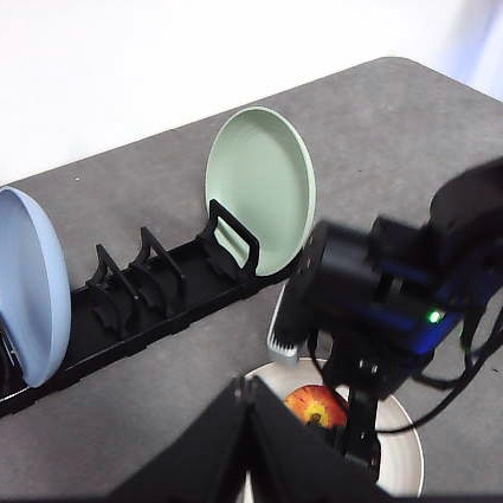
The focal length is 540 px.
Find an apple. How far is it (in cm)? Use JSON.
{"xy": [315, 402], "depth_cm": 45.4}
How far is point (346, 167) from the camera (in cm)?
85.8
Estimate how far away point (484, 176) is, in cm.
29.1
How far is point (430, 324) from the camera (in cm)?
34.6
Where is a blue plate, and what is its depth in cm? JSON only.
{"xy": [26, 259], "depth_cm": 56.8}
